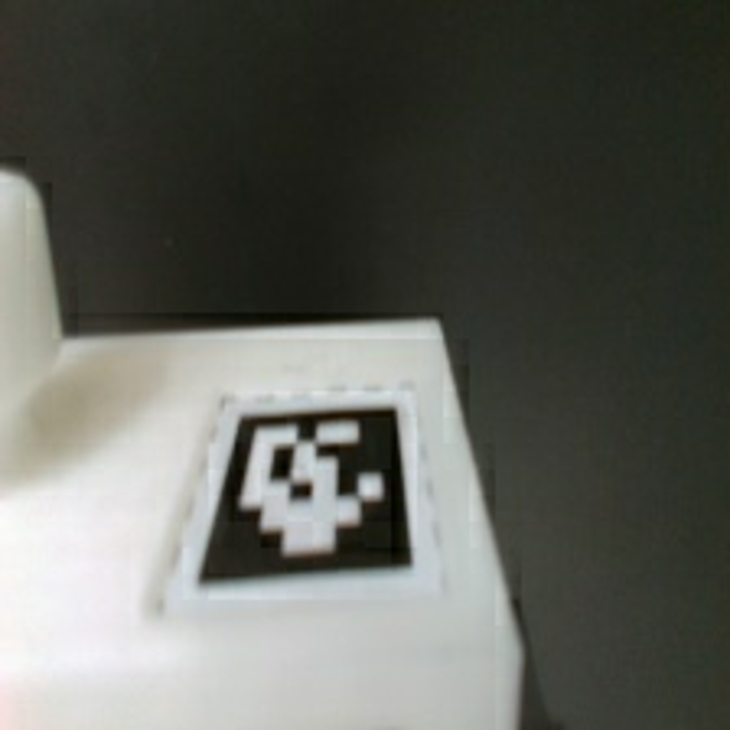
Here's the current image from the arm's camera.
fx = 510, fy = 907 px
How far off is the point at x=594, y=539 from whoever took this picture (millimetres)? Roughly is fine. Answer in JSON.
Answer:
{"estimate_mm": 152}
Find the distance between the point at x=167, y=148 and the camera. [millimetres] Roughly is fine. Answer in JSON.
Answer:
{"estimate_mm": 129}
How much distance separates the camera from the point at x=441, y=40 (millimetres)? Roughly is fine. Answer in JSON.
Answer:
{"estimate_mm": 124}
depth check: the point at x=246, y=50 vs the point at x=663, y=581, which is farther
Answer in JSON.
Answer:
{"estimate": "point at x=663, y=581"}
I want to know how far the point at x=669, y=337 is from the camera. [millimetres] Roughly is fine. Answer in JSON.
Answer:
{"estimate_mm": 139}
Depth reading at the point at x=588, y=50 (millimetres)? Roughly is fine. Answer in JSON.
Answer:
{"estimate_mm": 124}
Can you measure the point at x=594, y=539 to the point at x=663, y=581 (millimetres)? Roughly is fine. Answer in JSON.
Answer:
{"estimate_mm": 24}
